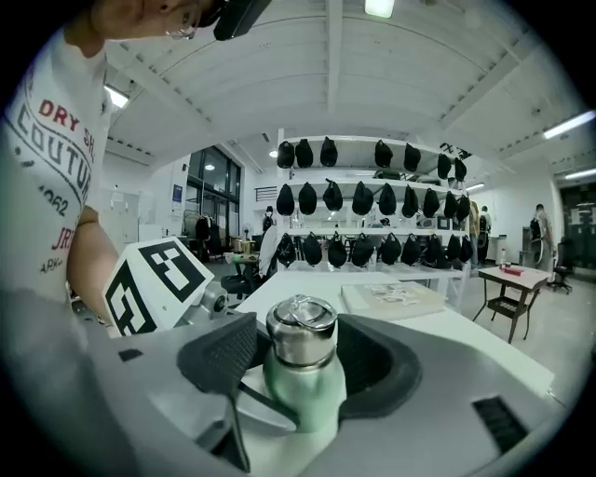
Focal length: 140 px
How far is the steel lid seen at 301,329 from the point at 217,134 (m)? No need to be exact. 2.81 metres.
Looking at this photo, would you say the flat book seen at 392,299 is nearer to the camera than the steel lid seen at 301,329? No.
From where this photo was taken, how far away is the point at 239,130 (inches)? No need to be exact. 69 inches.
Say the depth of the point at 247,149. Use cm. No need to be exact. 517 centimetres.
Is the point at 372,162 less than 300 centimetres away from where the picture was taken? Yes.
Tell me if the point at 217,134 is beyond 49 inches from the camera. Yes.
